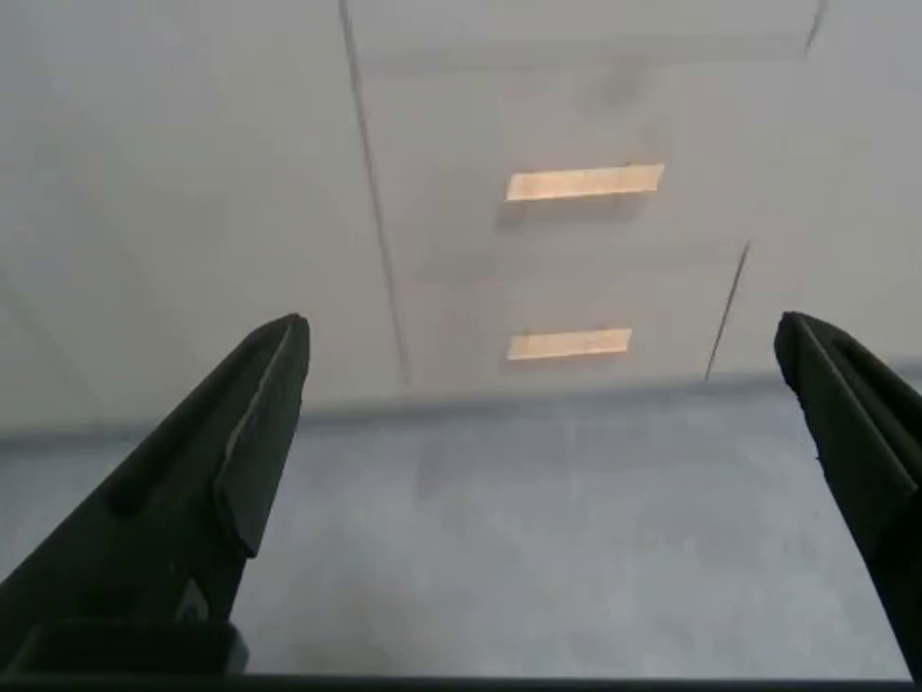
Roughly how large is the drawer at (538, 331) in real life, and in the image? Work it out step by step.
Actual size ≈ 41.5 cm
Opposite edges: (405, 342), (719, 318)
Size in pixels = √((719 - 405)² + (342 - 318)²) = 315 px
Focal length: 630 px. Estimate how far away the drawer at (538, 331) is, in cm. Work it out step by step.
Depth = focal length · actual size / size in pixels = 630 · 41.5 / 315 = 83.0 cm
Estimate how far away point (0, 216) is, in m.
0.61
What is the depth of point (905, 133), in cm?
67.4
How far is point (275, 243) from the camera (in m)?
0.67
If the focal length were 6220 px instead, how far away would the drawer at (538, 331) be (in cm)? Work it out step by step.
Depth = focal length · actual size / size in pixels = 6220 · 41.5 / 315 = 819.5 cm
